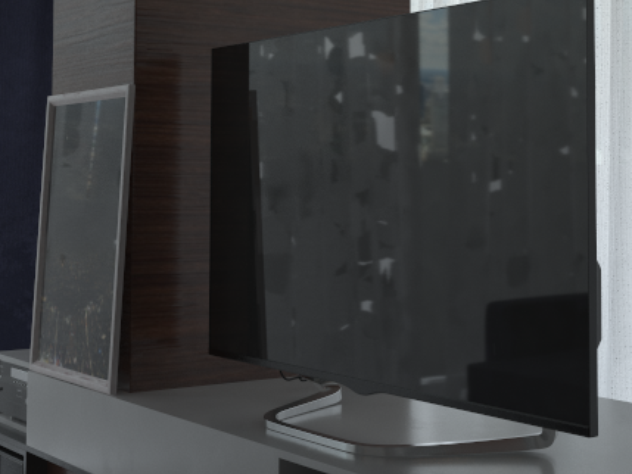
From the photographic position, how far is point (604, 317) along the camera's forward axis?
387 cm

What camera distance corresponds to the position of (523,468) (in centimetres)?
219

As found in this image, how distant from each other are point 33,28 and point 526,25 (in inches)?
114

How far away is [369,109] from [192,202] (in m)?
0.75

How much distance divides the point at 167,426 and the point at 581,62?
1.24 metres

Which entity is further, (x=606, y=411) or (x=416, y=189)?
(x=606, y=411)

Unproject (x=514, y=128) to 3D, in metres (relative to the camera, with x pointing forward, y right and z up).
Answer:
(2.12, 0.33, 0.18)

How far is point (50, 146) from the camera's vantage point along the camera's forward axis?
11.2 ft

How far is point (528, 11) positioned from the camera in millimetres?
2088

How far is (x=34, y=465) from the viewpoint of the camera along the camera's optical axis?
11.3 feet

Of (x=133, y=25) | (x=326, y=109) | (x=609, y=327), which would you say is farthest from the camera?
(x=609, y=327)

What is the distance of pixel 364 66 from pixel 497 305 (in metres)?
0.58

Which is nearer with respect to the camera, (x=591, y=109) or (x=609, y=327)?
(x=591, y=109)

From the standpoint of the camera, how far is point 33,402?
339cm

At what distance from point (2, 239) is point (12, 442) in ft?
4.04

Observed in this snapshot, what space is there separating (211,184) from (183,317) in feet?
1.07

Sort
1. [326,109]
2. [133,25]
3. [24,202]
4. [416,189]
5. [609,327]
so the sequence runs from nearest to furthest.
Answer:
[416,189] < [326,109] < [133,25] < [609,327] < [24,202]

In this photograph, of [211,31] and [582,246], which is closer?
[582,246]

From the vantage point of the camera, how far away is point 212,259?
3.02 meters

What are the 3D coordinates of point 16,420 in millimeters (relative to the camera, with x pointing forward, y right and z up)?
(3701, -814, -496)

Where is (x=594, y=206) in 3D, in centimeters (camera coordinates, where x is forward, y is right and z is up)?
(199, 43, 5)

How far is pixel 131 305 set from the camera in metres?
3.03

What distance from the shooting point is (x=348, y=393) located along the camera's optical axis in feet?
9.82
